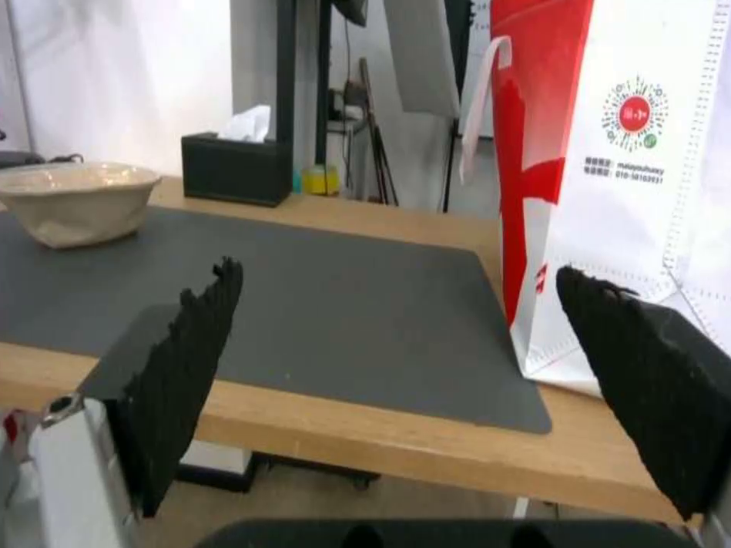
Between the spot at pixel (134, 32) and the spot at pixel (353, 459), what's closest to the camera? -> The spot at pixel (353, 459).
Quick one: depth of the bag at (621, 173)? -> 310 mm.
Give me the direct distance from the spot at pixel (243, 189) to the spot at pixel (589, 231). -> 641 mm.
